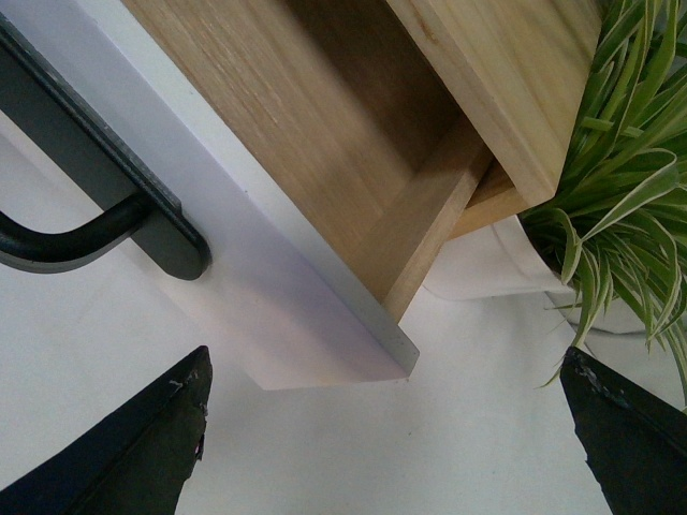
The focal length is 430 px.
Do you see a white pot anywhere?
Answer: Yes.
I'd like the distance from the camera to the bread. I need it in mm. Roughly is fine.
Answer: Not in this picture.
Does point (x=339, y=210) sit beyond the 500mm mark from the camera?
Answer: No.
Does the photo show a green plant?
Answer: Yes.
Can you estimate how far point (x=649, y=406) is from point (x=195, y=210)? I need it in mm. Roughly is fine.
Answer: 106
